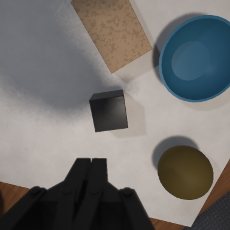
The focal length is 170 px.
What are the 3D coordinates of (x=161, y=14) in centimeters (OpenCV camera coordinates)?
(5.7, -12.3, 21.3)

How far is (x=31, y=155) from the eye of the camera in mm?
278

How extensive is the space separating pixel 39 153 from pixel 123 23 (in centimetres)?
22.5

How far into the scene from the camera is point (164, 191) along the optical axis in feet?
0.971

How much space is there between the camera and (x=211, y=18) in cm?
18.5

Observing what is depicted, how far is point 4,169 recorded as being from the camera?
0.287m

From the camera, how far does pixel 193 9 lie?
212 mm

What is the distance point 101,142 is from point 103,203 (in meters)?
0.193

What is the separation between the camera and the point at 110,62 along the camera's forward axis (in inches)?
8.03

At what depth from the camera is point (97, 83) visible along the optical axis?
0.240 m

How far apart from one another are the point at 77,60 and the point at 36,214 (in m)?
0.195

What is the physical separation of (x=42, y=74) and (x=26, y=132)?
95mm

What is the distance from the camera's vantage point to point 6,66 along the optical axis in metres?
0.235

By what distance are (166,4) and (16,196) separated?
37.6cm

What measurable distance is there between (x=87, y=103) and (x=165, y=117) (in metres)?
0.115

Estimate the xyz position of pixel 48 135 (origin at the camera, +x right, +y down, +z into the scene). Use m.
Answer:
(-0.104, 0.032, 0.266)

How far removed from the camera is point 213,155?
27.3 centimetres

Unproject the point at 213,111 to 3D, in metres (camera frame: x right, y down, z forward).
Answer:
(0.141, -0.005, 0.251)
